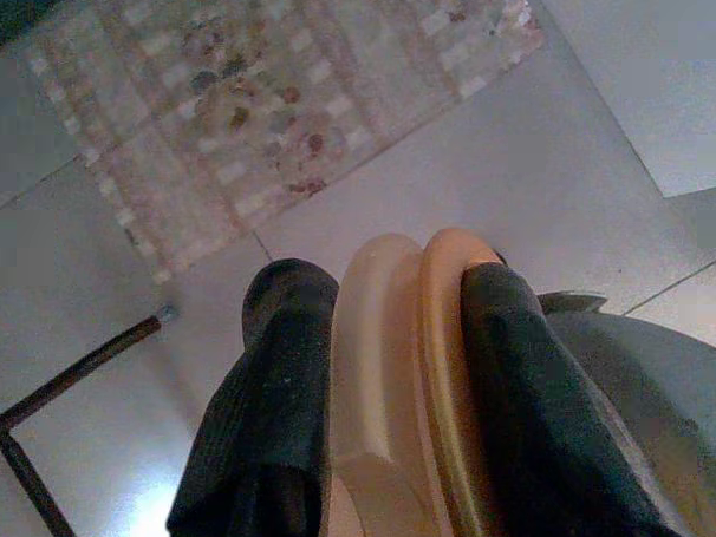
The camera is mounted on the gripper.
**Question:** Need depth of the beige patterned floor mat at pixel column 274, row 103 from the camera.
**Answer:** It's about 65.2 cm away.

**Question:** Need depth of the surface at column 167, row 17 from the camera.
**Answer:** It's about 66.0 cm away.

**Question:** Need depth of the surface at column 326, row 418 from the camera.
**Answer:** It's about 6.2 cm away.

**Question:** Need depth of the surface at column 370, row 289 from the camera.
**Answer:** It's about 8.5 cm away.

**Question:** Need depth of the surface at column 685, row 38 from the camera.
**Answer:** It's about 44.5 cm away.

